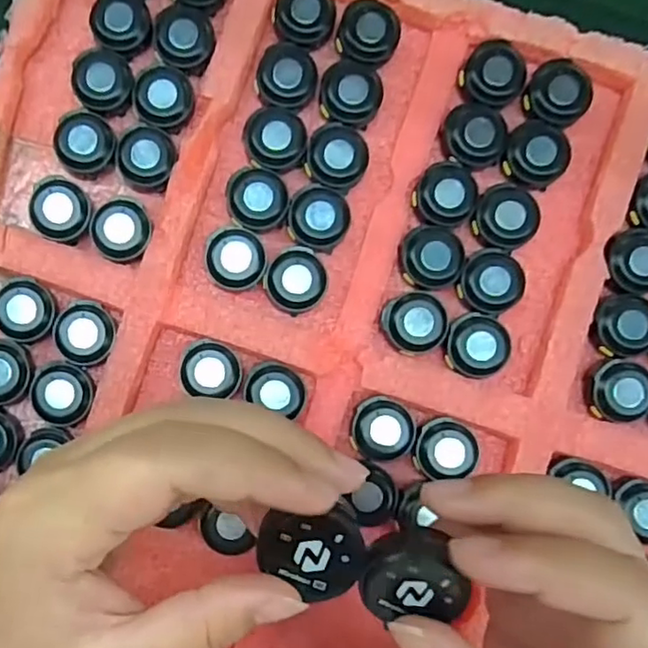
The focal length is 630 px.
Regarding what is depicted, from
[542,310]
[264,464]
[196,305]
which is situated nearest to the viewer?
[264,464]

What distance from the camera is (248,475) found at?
14.4cm

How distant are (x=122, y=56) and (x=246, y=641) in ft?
0.945

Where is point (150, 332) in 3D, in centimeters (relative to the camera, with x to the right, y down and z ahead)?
(-8.3, 0.4, 28.9)

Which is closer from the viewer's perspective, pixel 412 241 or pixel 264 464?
pixel 264 464

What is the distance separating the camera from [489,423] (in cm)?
30.5

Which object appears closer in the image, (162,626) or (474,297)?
(162,626)

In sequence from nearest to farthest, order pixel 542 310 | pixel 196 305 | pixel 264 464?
pixel 264 464 → pixel 196 305 → pixel 542 310

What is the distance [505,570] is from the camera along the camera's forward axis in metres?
0.157

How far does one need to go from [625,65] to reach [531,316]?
125 millimetres

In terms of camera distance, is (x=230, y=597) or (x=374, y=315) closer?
(x=230, y=597)

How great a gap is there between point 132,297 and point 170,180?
6.0cm

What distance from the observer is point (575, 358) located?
312mm

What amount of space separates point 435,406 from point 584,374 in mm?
75

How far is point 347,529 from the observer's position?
0.169 metres

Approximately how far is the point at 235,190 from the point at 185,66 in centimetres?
6.8

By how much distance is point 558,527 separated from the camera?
0.569 feet

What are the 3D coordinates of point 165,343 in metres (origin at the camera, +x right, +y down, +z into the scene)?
(-0.078, 0.009, 0.299)

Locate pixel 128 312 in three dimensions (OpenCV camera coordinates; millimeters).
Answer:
(-93, -6, 289)

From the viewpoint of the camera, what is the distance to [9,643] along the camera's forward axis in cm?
13.9

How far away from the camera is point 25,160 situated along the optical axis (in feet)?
0.993

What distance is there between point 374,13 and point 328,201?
0.301 ft

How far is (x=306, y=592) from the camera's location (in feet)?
0.554
